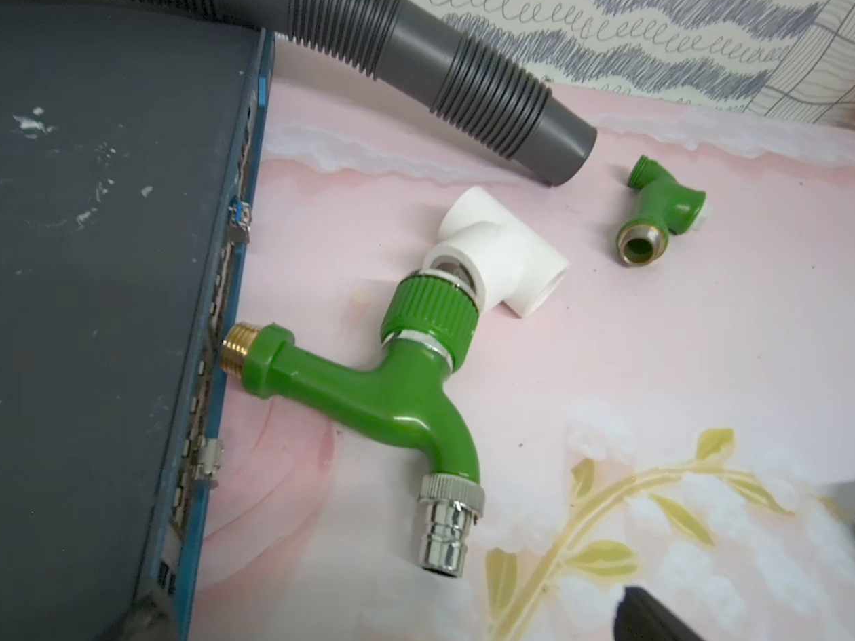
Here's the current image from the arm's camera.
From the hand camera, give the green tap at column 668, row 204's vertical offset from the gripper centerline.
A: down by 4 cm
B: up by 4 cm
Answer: B
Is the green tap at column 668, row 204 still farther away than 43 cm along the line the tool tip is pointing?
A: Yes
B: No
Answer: B
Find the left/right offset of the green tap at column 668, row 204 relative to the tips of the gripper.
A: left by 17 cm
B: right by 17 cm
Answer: B
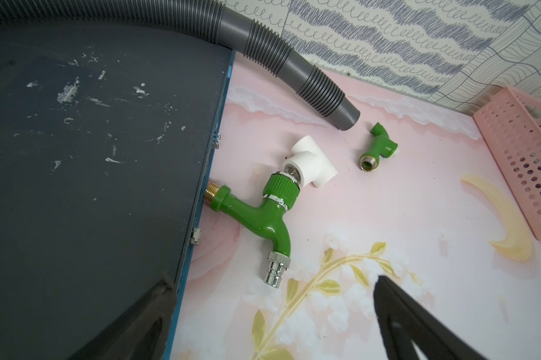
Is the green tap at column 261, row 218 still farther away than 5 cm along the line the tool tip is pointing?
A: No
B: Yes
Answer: B
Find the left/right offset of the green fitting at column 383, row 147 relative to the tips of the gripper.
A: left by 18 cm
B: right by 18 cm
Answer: B
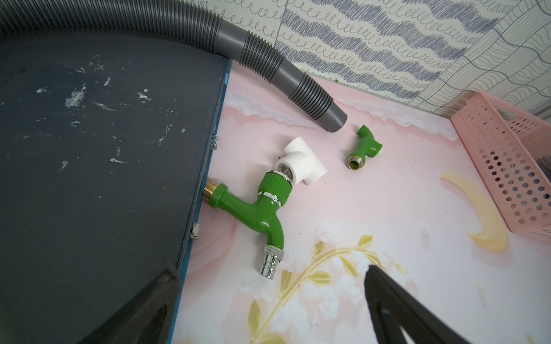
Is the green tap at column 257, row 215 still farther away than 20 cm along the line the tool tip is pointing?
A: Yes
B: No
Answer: B
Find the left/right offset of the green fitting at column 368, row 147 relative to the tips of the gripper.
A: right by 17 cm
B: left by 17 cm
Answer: A
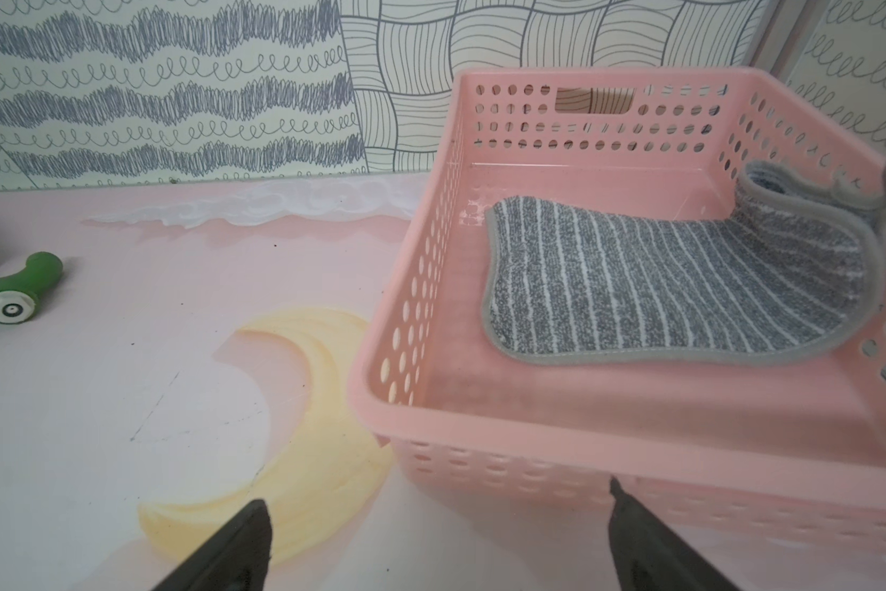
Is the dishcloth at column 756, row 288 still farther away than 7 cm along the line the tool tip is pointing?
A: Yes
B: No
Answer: A
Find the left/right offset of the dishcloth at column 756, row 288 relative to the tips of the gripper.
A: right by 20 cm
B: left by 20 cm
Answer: A
